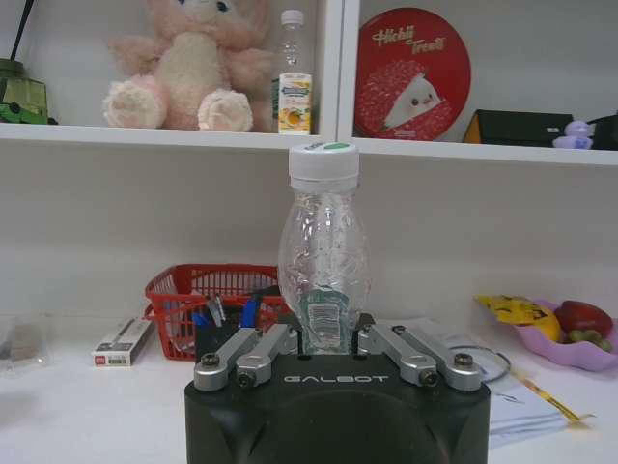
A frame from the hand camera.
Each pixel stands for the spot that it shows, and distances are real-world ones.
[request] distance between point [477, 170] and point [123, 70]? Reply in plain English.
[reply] Around 632 millimetres, point to point.
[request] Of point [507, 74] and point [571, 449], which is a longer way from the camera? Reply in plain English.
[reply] That's point [507, 74].
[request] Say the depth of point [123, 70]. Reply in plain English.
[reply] It's 564 millimetres away.
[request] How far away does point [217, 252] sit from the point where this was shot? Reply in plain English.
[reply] Looks like 725 millimetres.
